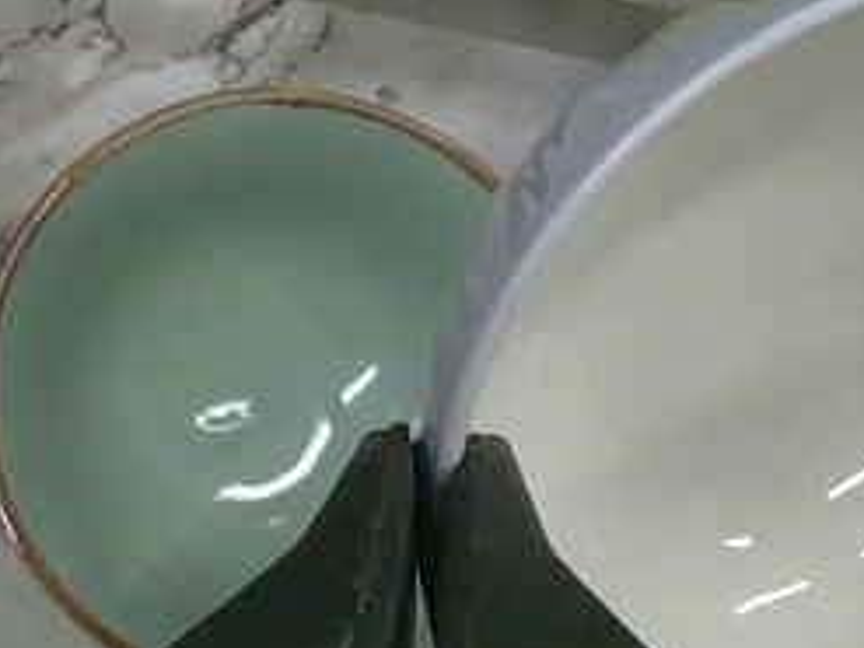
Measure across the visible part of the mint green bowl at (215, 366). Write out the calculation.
True size: about 11.1 cm
Edge pixels: (9, 533), (408, 121)
Size in the image = sqrt((408 - 9)^2 + (533 - 121)^2) = 574 px
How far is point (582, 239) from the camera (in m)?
0.150
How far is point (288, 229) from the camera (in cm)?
29.9
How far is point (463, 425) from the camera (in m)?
0.135
